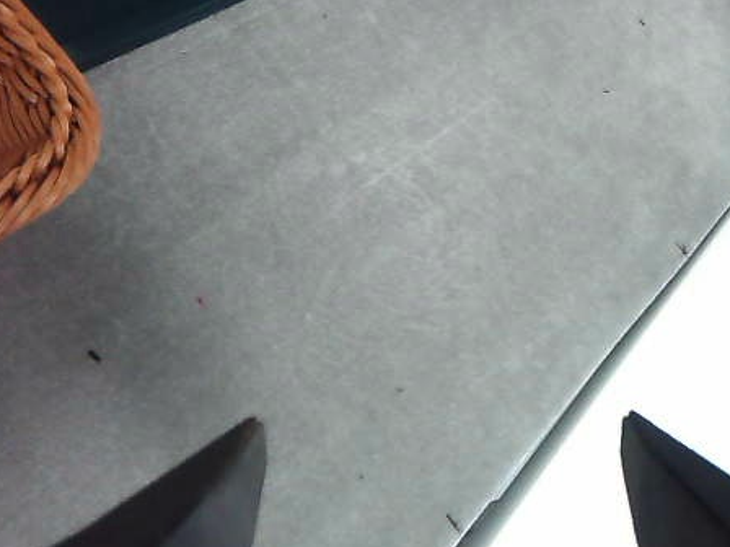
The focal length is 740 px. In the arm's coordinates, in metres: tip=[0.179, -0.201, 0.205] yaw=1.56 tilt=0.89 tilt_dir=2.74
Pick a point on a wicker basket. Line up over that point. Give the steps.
Wicker basket: pixel (4, 109)
Spot straight below the gripper: (240, 537)
Error right in the image ≈ -0.101 m
Error up in the image ≈ 0.126 m
Image right, in the arm's axes = (cos(yaw), sin(yaw)) = (cos(1.56), sin(1.56)) = (0.011, 1.000)
Image up, in the arm's axes = (-sin(yaw), cos(yaw)) = (-1.000, 0.011)
Move = error right × image right + error up × image up = -0.101 × (0.011, 1.000) + 0.126 × (-1.000, 0.011) = (-0.127, -0.100) m
New position = tip + move = (0.179, -0.201) + (-0.127, -0.100) = (0.052, -0.301) m
Length of the move = √((-0.127)² + (-0.100)²) = 0.162 m
Lined up already (within 0.02 m)? 0.162 ≥ 0.02, so no
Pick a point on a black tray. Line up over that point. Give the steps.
Black tray: pixel (105, 0)
Spot straight below the gripper: (240, 537)
Error right in the image ≈ -0.084 m
Error up in the image ≈ 0.211 m
Image right, in the arm's axes = (cos(yaw), sin(yaw)) = (cos(1.56), sin(1.56)) = (0.011, 1.000)
Image up, in the arm's axes = (-sin(yaw), cos(yaw)) = (-1.000, 0.011)
Move = error right × image right + error up × image up = -0.084 × (0.011, 1.000) + 0.211 × (-1.000, 0.011) = (-0.212, -0.082) m
New position = tip + move = (0.179, -0.201) + (-0.212, -0.082) = (-0.033, -0.283) m
Length of the move = √((-0.212)² + (-0.082)²) = 0.227 m
Lined up already (within 0.02 m)? 0.227 ≥ 0.02, so no
